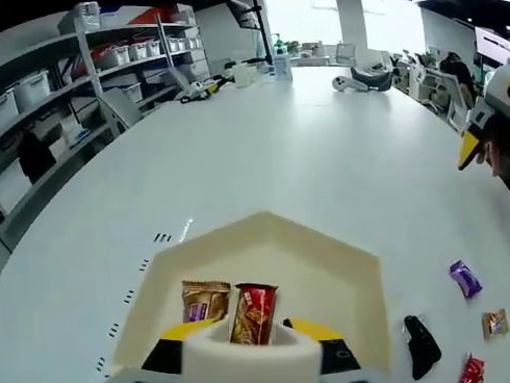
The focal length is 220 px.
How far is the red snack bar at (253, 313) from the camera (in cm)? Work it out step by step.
Physical size ≈ 2.7 cm
Edge pixels: (235, 312), (273, 316)
Apparent size = √((273 - 235)² + (316 - 312)²) = 38 px
Distance = focal length · physical size / apparent size = 220 · 2.7 / 38 = 15.6 cm
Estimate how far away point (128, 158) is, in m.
0.505
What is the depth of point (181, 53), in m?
2.767
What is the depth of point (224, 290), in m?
0.170
